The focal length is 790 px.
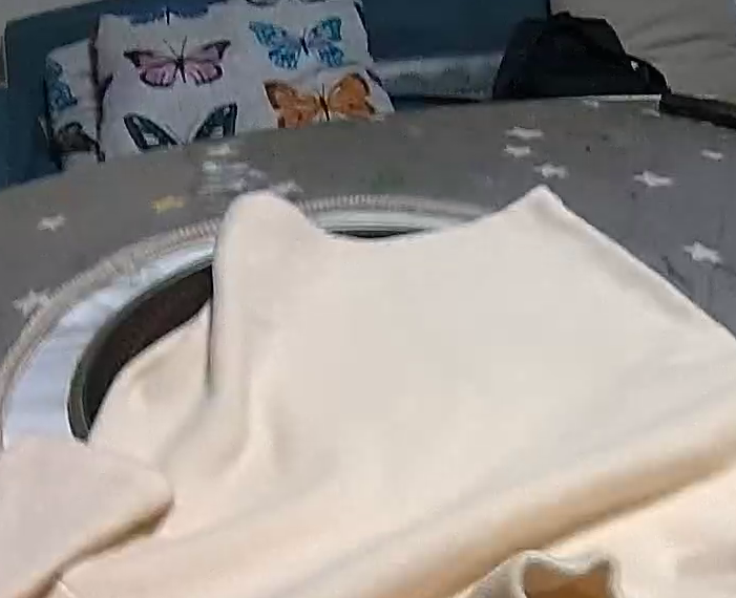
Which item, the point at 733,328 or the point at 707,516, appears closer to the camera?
the point at 707,516

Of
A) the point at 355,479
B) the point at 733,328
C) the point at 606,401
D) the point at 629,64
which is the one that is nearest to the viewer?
the point at 355,479

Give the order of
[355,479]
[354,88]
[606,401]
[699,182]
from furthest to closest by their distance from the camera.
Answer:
[354,88] → [699,182] → [606,401] → [355,479]

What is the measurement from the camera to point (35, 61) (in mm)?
1676

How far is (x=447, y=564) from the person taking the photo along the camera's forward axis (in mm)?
204

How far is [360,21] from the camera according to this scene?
1.70 m

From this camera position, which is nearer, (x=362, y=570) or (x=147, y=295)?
(x=362, y=570)

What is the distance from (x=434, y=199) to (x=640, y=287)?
160mm

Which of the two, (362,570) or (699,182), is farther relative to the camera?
(699,182)

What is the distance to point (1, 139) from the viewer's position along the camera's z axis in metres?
1.45

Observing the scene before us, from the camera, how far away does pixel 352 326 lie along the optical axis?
0.34m

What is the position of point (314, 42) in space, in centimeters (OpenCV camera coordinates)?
(-12.9, -55.4, 161.9)

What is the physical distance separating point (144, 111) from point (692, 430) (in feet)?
4.65

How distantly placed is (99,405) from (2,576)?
0.12m

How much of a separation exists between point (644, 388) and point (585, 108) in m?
0.45

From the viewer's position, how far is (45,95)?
5.506ft

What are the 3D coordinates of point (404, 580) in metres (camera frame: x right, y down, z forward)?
(0.009, 0.075, 0.200)

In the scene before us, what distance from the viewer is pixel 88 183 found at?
0.56 m

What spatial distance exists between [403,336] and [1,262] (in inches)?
10.85

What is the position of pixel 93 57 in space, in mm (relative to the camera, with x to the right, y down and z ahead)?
(-620, -560, 1625)

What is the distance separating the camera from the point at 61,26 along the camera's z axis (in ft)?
5.50

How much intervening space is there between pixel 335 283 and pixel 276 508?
0.508ft

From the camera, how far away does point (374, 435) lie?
10.83 inches
